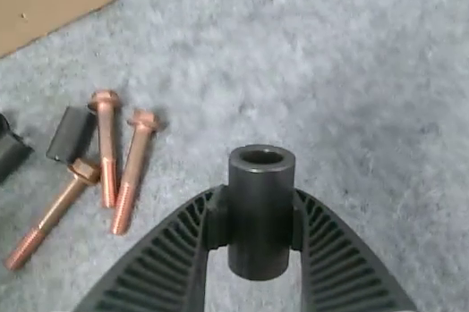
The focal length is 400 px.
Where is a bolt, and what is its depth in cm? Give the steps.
Position in the image: (86, 172)
Opposite edges: (4, 262), (93, 164)
Span in the image = √((93 - 4)² + (262 - 164)²) = 132 px
True span ≈ 7.6 cm
Distance from the camera = focal length · true span / span in the image = 400 · 7.6 / 132 = 23.0 cm
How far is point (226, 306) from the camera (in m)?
0.22
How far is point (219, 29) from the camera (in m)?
0.28
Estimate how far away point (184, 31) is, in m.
0.28
